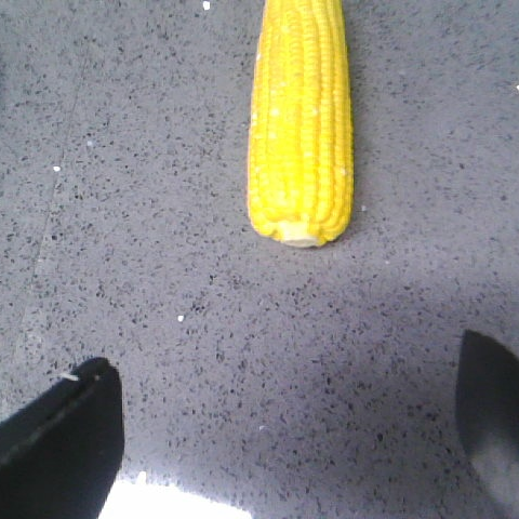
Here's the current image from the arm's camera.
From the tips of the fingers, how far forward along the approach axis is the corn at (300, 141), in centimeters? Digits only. 14.7
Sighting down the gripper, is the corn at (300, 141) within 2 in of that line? Yep.
